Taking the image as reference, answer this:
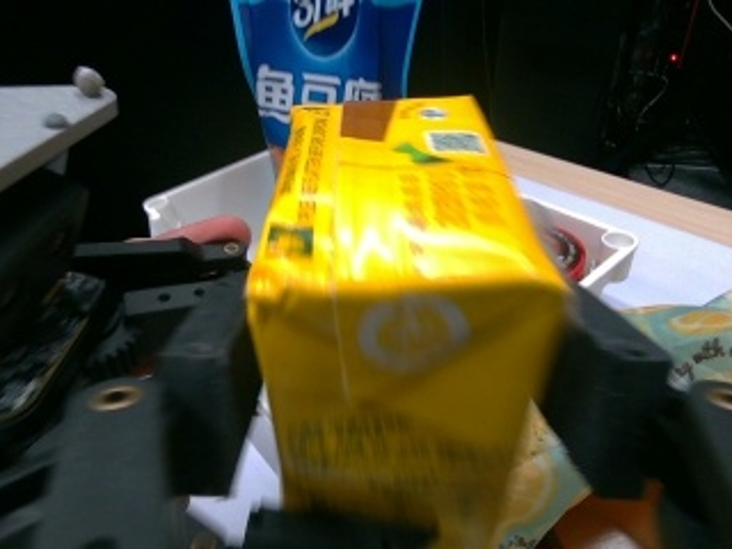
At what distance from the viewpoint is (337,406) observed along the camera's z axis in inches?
3.15

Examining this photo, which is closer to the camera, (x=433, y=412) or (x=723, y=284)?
(x=433, y=412)

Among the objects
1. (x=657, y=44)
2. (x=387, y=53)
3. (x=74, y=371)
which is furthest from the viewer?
(x=657, y=44)

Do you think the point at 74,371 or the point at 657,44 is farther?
the point at 657,44

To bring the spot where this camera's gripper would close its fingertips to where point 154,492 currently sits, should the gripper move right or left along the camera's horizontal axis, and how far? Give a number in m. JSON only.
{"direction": "left", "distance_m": 0.026}

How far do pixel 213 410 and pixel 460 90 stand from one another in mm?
1584

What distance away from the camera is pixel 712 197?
62.22 inches

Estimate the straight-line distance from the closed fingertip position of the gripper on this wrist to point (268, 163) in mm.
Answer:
349

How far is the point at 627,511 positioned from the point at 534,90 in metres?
1.492

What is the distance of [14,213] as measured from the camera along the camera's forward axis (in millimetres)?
94

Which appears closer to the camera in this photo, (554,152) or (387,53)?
(387,53)

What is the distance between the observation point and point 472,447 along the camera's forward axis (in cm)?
8.5

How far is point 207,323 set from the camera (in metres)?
0.077

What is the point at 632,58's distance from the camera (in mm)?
1659

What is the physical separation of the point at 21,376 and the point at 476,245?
0.332 feet

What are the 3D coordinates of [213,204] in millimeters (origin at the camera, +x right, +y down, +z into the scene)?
(-129, -59, 416)

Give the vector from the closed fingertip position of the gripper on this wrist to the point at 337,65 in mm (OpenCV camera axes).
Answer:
(-23, -142, 209)

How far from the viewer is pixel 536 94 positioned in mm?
1486

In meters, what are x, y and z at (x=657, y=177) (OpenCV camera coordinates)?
(0.983, -0.329, 1.709)

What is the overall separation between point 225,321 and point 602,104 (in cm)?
162.6

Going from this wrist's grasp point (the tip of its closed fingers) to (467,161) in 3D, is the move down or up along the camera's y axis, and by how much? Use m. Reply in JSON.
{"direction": "up", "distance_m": 0.028}

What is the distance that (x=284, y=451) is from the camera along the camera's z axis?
7.9 centimetres

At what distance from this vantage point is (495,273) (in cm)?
6.9

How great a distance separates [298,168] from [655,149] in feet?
6.656

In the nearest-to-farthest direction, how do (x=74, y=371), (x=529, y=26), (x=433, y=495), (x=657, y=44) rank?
1. (x=433, y=495)
2. (x=74, y=371)
3. (x=529, y=26)
4. (x=657, y=44)

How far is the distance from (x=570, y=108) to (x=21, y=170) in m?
1.615

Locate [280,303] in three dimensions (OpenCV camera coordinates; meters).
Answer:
(-0.012, 0.004, 0.070)
